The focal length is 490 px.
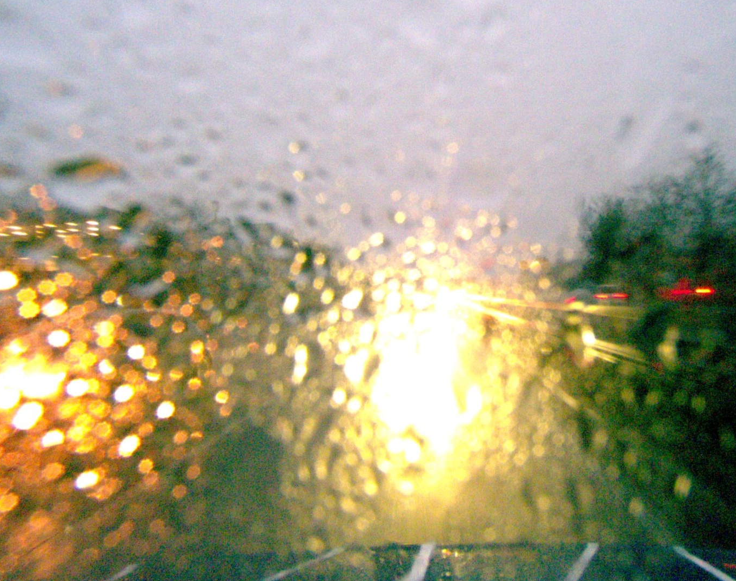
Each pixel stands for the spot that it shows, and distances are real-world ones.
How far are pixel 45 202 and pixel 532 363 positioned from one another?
87.5ft

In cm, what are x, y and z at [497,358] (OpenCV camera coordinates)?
(330, 171, 1195)

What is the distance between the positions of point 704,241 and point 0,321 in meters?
43.3

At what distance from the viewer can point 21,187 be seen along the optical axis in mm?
28594

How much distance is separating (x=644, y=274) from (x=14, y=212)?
48975 mm

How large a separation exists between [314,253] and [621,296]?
57013 millimetres

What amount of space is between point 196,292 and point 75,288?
447 inches

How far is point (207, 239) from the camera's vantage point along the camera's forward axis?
43.7 meters

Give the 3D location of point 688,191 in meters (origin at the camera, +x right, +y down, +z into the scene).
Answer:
(26.79, -8.19, 38.01)

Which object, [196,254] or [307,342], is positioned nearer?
[307,342]

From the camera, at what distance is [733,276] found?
105ft

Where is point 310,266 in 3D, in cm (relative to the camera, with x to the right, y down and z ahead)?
(-811, -357, 7709)

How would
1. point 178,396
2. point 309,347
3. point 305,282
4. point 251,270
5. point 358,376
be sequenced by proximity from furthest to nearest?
point 305,282 → point 251,270 → point 309,347 → point 358,376 → point 178,396

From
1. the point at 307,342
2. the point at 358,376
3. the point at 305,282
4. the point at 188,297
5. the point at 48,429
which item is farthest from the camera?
the point at 305,282

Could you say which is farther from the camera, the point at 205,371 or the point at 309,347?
the point at 309,347

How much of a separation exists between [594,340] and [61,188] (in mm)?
31212

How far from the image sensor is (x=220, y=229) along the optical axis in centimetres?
4677

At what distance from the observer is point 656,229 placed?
144 ft

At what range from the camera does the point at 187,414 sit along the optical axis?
7.70 meters

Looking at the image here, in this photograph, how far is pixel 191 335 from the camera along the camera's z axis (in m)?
8.71

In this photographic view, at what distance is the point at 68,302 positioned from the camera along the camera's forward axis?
2781 cm

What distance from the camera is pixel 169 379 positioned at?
765cm

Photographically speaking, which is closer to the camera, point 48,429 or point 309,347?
point 48,429
